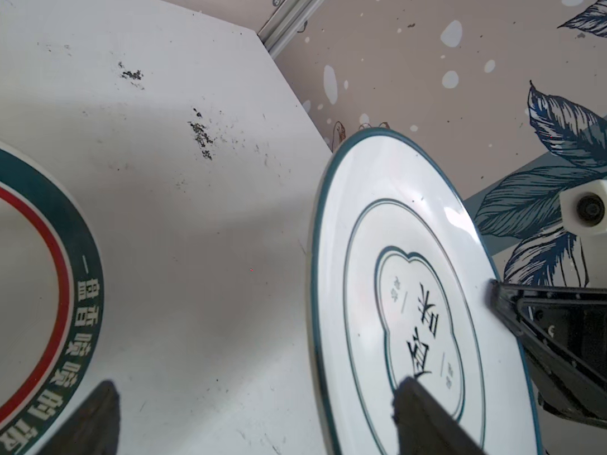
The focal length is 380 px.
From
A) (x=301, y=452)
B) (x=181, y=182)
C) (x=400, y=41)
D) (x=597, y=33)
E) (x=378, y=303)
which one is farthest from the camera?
(x=400, y=41)

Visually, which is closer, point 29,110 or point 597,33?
point 29,110

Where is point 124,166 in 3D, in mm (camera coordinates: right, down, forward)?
(-151, -48, 295)

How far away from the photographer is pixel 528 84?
53.1 centimetres

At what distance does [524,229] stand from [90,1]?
0.62 metres

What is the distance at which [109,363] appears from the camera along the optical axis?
0.735ft

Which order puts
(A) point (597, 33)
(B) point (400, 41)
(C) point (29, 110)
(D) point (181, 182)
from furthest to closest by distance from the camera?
(B) point (400, 41), (A) point (597, 33), (D) point (181, 182), (C) point (29, 110)

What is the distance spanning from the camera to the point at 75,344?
201 millimetres

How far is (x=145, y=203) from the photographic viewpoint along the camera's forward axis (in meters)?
0.30

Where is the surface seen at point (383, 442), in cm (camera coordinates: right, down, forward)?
(2.3, 6.1, 12.8)

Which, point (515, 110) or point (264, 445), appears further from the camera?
point (515, 110)

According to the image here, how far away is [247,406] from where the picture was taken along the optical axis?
0.28 m

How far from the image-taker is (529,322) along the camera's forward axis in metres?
0.23

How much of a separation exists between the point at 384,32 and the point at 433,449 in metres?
0.63

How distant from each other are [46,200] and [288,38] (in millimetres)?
585

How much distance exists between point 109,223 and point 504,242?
54.1 cm

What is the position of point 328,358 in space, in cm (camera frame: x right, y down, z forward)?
(0.6, 3.2, 10.7)

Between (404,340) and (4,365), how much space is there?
0.20 m

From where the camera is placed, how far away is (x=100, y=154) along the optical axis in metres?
0.28

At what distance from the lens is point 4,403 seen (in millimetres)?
173

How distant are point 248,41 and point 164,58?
0.23m

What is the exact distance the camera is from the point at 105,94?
314 millimetres

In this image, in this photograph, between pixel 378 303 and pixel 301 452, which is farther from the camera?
pixel 301 452
